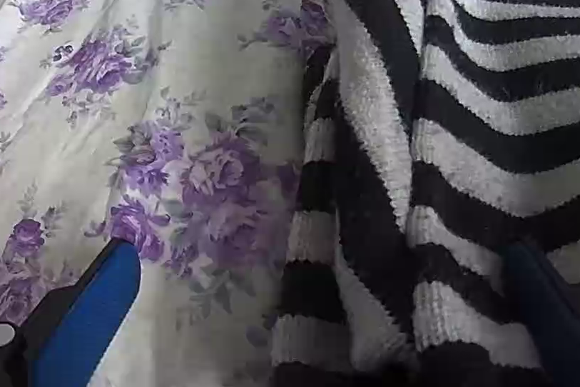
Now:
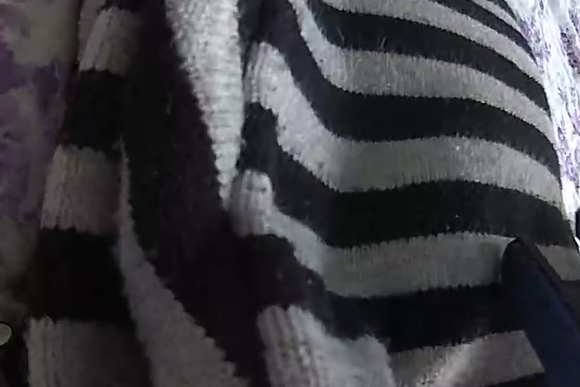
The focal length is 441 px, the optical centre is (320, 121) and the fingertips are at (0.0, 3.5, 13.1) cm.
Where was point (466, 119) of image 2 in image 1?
out of view
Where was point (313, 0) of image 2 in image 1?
[473, 71]
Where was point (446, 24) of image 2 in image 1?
out of view
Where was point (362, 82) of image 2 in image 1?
[530, 124]
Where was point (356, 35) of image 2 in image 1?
[519, 87]
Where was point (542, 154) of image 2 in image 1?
out of view
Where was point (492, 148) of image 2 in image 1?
out of view
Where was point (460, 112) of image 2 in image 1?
out of view
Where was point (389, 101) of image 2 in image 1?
[554, 133]
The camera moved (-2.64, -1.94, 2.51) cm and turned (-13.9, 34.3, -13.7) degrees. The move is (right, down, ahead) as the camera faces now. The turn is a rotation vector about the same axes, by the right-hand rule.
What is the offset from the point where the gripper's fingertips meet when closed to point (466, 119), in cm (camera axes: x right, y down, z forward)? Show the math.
Match in image 1: out of view, so can't triangulate
Depth by eye ≈ 12.3 cm
Right of the camera ≈ 4.3 cm
Down from the camera ≈ -0.1 cm
Offset = (right, down, depth) - fingertips = (4.3, -0.1, 12.3) - (0.0, 3.5, 13.1) = (4.3, -3.6, -0.8) cm
Would the fingertips close on that exact spot? no
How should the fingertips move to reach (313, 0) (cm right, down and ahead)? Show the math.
Match in image 1: (473, 71)
Lens distortion: too large to triangulate
Depth by eye ≈ 12.0 cm
Right of the camera = (x - centre x) × depth / focal length = (313 - 320) × 12.0 / 441 = -0.2 cm
Down from the camera = (y - centre y) × depth / focal length = (0 - 121) × 12.0 / 441 = -3.3 cm
Offset = (right, down, depth) - fingertips = (-0.2, -3.3, 12.0) - (0.0, 3.5, 13.1) = (-0.2, -6.8, -1.1) cm
Would the fingertips close on that exact spot? no
